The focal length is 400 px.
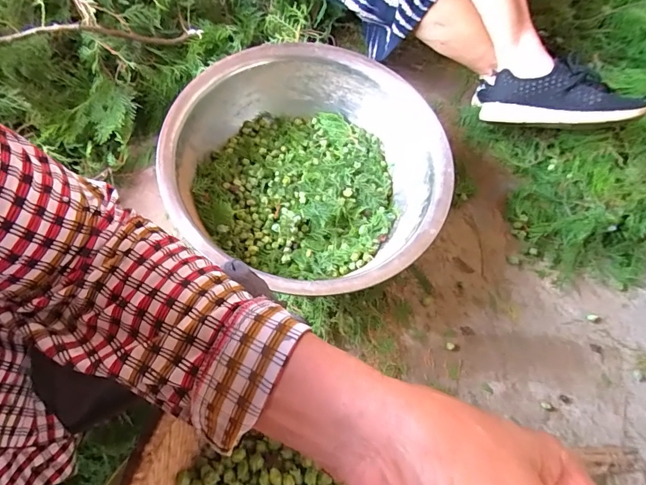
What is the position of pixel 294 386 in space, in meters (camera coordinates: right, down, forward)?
(-0.014, 0.066, 0.185)

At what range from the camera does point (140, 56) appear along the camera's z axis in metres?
0.680

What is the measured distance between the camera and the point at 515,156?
87.2 centimetres

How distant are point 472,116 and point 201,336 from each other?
82.8 cm

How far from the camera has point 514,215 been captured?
806 mm

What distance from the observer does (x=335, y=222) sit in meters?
0.716

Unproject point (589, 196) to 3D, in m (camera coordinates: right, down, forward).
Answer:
(0.483, -0.085, 0.828)

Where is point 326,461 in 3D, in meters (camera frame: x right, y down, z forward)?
(0.000, 0.095, 0.178)

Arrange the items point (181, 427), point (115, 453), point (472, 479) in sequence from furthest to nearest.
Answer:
point (115, 453)
point (181, 427)
point (472, 479)

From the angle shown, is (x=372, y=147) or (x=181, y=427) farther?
(x=372, y=147)

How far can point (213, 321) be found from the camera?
20.5 cm

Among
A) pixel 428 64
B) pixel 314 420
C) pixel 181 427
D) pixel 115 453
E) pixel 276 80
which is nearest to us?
pixel 314 420

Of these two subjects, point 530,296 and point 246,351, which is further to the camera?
point 530,296

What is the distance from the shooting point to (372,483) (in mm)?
166

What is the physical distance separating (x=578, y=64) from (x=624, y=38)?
0.312m

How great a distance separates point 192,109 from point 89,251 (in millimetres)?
460

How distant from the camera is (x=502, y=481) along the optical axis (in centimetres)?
14.6

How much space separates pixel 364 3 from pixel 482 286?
1.850 ft

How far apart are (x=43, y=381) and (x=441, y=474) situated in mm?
294

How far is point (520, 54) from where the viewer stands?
0.796 metres

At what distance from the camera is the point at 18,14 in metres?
0.589

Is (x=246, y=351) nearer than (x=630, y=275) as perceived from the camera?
Yes

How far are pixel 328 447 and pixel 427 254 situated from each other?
62.6 centimetres
